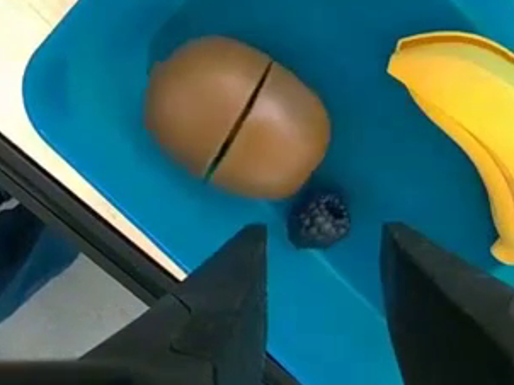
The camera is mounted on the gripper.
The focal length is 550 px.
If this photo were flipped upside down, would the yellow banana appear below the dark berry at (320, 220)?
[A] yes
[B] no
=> A
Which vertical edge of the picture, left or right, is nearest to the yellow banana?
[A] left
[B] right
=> B
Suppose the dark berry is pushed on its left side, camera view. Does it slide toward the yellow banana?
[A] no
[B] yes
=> B
